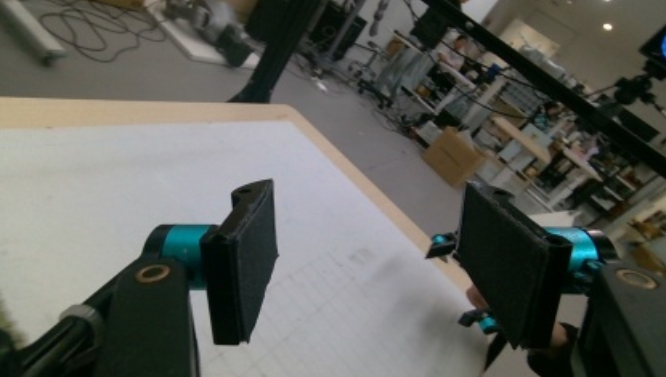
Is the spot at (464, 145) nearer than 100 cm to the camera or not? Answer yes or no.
No.
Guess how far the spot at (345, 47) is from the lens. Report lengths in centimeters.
388.9 cm.
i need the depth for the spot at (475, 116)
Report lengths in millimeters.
3556 mm.
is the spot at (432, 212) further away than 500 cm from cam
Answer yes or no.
No.
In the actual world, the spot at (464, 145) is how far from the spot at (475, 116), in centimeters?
75.1 cm.
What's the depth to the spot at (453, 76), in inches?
155.0 in.
